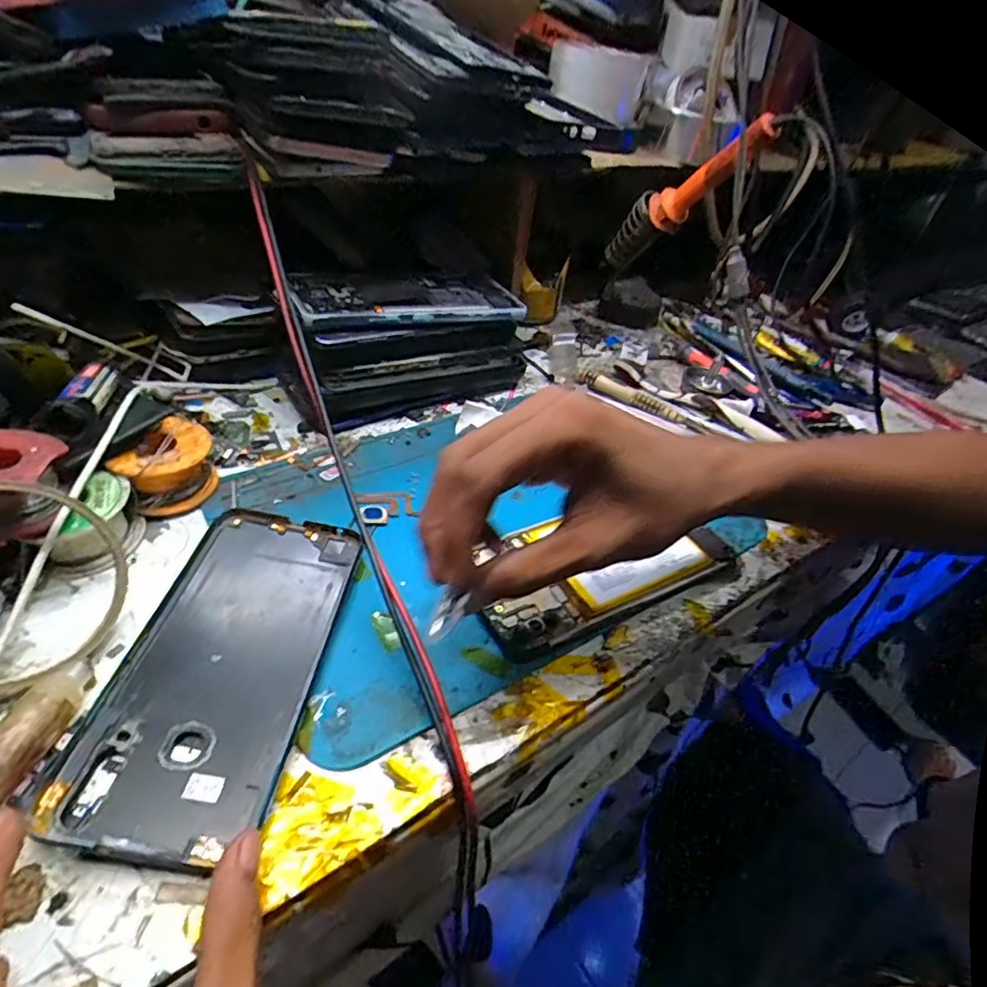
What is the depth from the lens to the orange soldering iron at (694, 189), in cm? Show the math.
Opposite edges: (604, 254), (778, 125)
Real size across the view: about 17.6 cm
Size in the image = sqrt((778 - 604)^2 + (254 - 125)^2) = 217 px
Focal length: about 570 px
Distance from the camera = focal length * real size / size in the image = 570 * 17.6 / 217 = 46.2 cm
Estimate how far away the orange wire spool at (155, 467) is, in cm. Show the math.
Opposite edges: (136, 496), (213, 438)
Real size across the view: about 5.4 cm
Size in the image = sqrt((213 - 136)^2 + (496 - 438)^2) = 96 px
Distance from the camera = focal length * real size / size in the image = 570 * 5.4 / 96 = 32.1 cm
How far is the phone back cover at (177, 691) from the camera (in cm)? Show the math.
Opposite edges: (252, 512), (127, 861)
Real size across the view: about 16.1 cm
Size in the image = sqrt((252 - 127)^2 + (861 - 512)^2) = 371 px
Distance from the camera = focal length * real size / size in the image = 570 * 16.1 / 371 = 24.7 cm
